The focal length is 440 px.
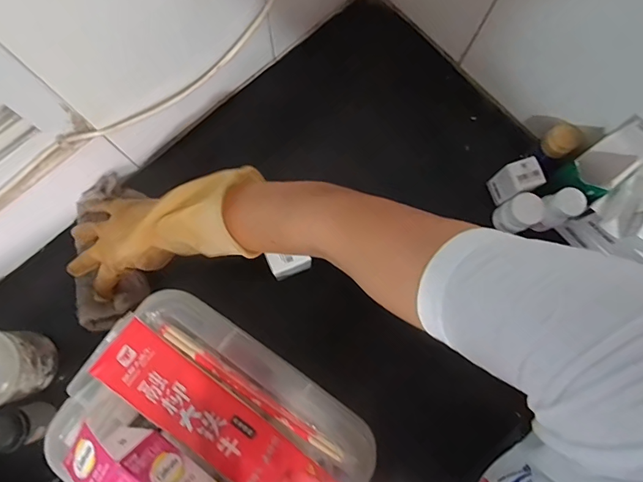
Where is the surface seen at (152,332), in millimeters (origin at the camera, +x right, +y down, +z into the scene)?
(-155, 84, 397)

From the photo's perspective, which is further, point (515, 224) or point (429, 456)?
point (429, 456)

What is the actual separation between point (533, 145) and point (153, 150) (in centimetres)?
54.7

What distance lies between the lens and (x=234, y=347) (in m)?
0.412

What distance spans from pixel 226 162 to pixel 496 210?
0.440m

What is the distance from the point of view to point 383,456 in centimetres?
77.1

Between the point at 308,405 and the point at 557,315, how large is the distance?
0.247 meters

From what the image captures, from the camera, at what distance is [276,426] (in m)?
0.381

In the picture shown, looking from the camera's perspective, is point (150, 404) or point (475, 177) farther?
point (475, 177)

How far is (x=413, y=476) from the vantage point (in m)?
0.758

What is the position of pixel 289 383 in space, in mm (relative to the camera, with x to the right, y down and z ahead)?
(-30, 134, 410)

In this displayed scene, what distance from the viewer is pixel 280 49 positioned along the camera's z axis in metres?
0.644

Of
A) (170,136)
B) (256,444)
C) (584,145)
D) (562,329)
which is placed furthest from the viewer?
(170,136)

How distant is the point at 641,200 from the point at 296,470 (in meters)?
0.505

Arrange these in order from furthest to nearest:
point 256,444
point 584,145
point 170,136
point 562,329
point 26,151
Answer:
point 170,136 > point 584,145 > point 26,151 > point 256,444 > point 562,329

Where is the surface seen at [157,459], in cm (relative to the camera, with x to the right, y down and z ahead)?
(-13.5, 18.0, 35.7)

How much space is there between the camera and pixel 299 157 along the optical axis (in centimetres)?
76.2

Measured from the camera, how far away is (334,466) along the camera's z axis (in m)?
0.389

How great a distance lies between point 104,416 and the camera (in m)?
0.399

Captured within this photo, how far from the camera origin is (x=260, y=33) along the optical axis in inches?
23.92

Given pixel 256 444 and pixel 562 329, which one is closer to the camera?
pixel 562 329

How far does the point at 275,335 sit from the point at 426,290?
1.830 ft

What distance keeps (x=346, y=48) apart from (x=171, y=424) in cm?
56.5
